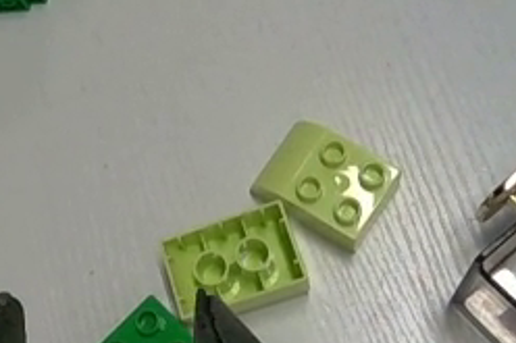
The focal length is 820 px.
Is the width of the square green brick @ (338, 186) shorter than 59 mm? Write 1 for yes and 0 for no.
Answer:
1
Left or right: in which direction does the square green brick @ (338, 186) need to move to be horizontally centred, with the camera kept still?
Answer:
Left.
